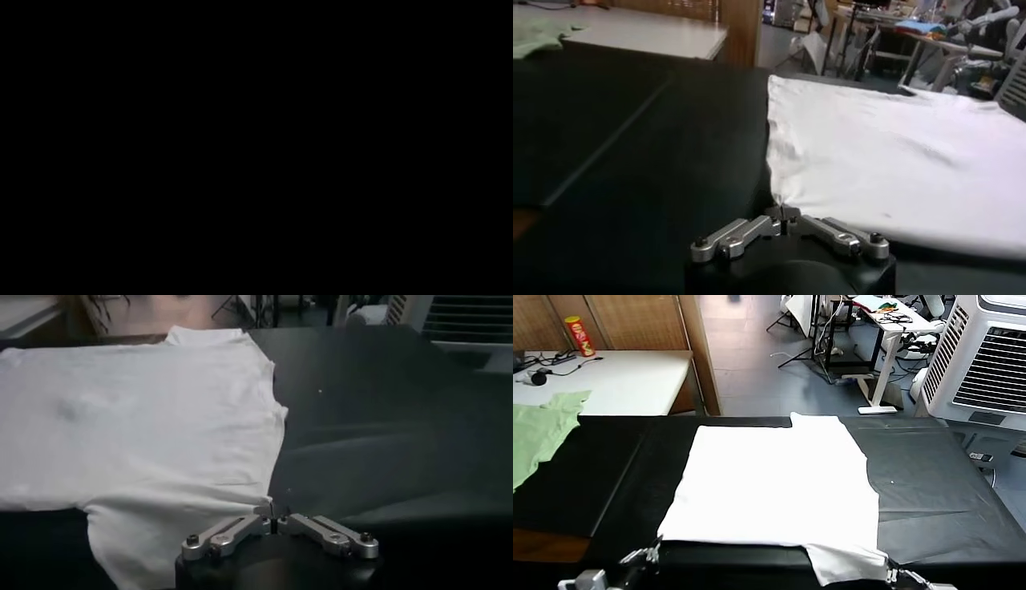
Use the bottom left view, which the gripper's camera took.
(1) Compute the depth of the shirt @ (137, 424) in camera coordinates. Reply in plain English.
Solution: The shirt @ (137, 424) has a depth from the camera of 0.40 metres.
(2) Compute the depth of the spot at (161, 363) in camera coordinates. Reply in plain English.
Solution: The spot at (161, 363) has a depth from the camera of 0.55 metres.
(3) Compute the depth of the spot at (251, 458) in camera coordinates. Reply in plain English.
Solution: The spot at (251, 458) has a depth from the camera of 0.35 metres.
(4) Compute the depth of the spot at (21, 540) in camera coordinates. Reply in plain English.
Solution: The spot at (21, 540) has a depth from the camera of 0.28 metres.
